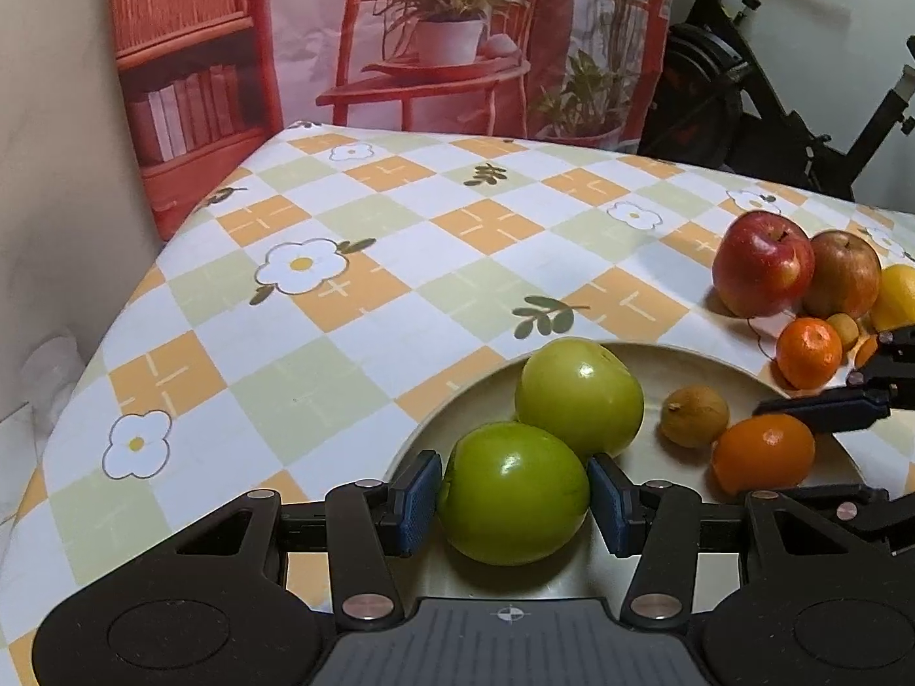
Input: Looking from the bottom of the picture upward, is the red apple at pixel x=763, y=260 seen earlier than the green apple at pixel x=516, y=493?
Output: no
Input: Is the horizontal gap from the red apple at pixel x=763, y=260 to the left edge bigger than half the image width?
Output: yes
Input: After a left-right flip of the picture, where would the red apple at pixel x=763, y=260 sit relative to the green apple at pixel x=516, y=493: left or right?
Output: left
Input: If the small brown fruit at pixel x=694, y=417 were shoved sideways into the green apple at pixel x=516, y=493, which side of the small brown fruit at pixel x=694, y=417 would take the hit, left or right, as the camera sees it?
Output: left
Input: In photo terms, if a rope tied to the small brown fruit at pixel x=694, y=417 is pulled leftwards, does the small brown fruit at pixel x=694, y=417 move away from the centre or toward the centre?
Output: toward the centre
Input: In a depth map coloured red for near and blue for far, would the green apple at pixel x=516, y=493 be redder than the red apple at pixel x=763, y=260?
Output: yes
